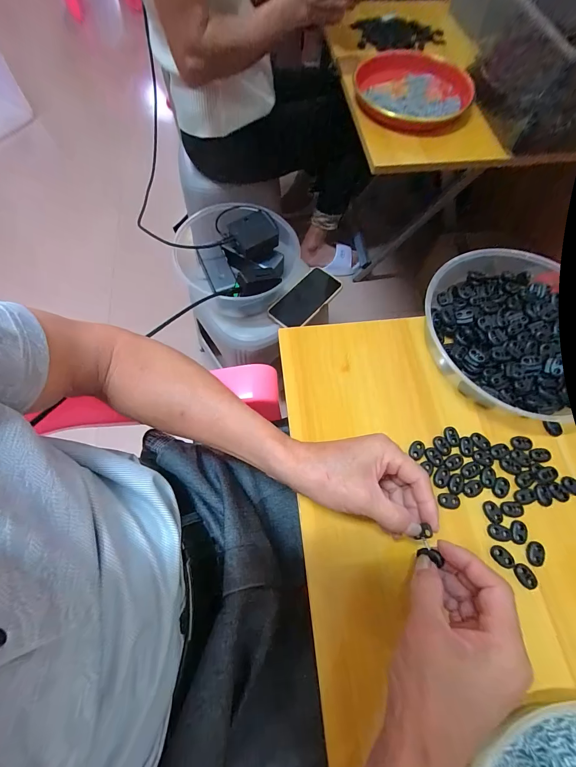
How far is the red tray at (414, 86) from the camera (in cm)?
63.4
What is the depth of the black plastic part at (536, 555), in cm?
30.4
